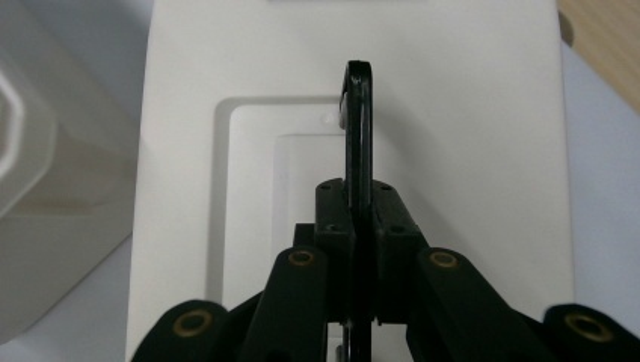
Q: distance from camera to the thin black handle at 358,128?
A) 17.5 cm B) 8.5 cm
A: B
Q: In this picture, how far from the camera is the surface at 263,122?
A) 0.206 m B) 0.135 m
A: B
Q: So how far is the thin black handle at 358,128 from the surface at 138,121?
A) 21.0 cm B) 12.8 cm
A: A
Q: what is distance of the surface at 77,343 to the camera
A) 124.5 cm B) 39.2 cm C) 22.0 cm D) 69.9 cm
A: C
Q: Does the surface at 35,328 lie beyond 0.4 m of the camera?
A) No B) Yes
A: A
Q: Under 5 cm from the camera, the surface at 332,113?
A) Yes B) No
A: B
